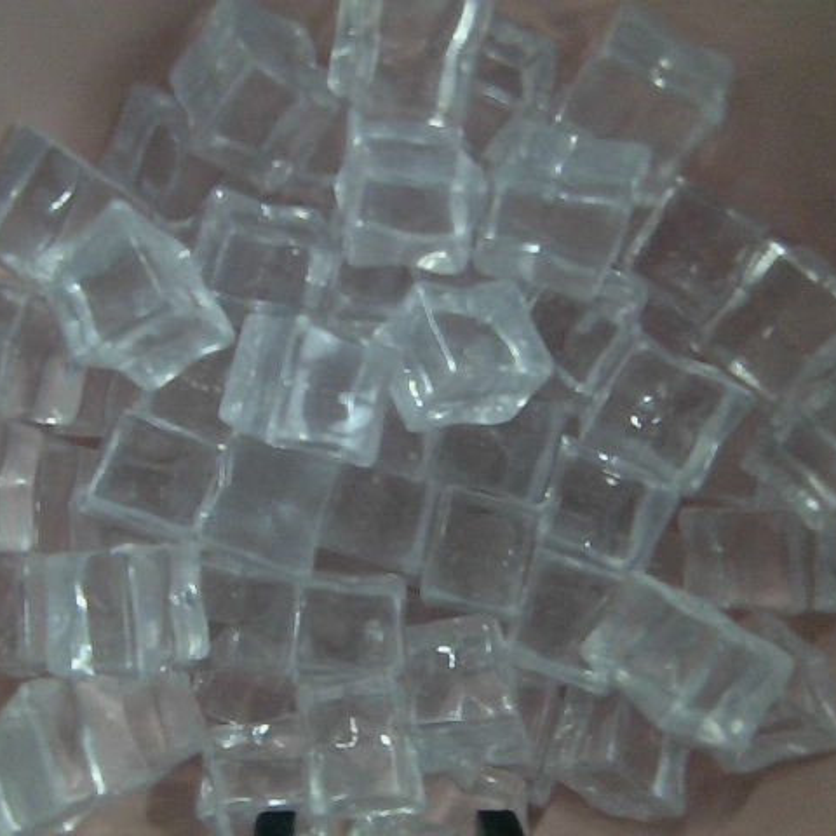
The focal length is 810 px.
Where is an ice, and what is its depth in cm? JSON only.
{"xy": [469, 347], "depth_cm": 14.5}
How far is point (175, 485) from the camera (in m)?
0.147
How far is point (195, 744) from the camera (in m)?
0.159
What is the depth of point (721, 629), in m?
0.141
